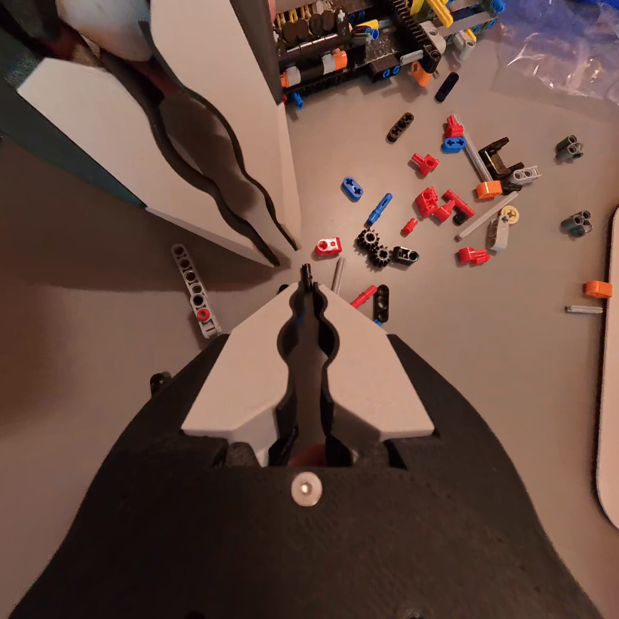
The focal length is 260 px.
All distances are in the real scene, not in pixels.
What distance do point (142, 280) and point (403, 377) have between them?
5.64 inches

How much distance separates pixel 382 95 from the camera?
0.588ft

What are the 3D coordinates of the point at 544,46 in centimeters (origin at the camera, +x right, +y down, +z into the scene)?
(17.5, -19.6, 19.3)

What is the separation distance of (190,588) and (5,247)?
0.19 m

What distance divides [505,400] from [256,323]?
16.2 centimetres

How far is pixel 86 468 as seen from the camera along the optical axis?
0.13 meters

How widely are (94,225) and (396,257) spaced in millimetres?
175

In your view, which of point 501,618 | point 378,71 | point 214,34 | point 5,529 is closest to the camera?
point 501,618

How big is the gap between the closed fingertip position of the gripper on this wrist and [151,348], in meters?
0.09

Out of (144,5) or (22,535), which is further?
(22,535)

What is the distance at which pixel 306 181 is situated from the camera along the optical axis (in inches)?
6.48

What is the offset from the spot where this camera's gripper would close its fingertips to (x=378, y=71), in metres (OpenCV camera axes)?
(0.044, -0.138, 0.015)

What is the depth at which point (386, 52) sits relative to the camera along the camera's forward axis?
172 millimetres

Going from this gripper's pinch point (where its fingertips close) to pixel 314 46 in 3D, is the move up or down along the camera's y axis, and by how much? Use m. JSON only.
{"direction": "up", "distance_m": 0.131}

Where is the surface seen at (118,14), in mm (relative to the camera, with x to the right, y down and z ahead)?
(-60, -92, 81)

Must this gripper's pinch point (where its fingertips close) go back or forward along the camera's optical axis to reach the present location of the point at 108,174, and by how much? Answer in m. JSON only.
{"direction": "back", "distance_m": 0.061}

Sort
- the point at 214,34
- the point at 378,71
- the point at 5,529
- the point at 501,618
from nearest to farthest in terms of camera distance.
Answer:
the point at 501,618 → the point at 214,34 → the point at 5,529 → the point at 378,71

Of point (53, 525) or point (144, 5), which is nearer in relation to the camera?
point (144, 5)

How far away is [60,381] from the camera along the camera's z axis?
134mm

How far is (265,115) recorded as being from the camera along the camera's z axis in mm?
93

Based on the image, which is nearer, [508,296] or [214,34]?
[214,34]

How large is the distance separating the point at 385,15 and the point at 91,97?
215 millimetres

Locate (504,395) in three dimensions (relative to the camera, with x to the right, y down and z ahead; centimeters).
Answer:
(12.0, 5.3, 16.1)

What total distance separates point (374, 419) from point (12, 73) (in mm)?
136

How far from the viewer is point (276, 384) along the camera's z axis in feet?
0.25

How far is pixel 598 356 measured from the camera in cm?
17.2

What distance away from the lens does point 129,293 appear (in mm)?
143
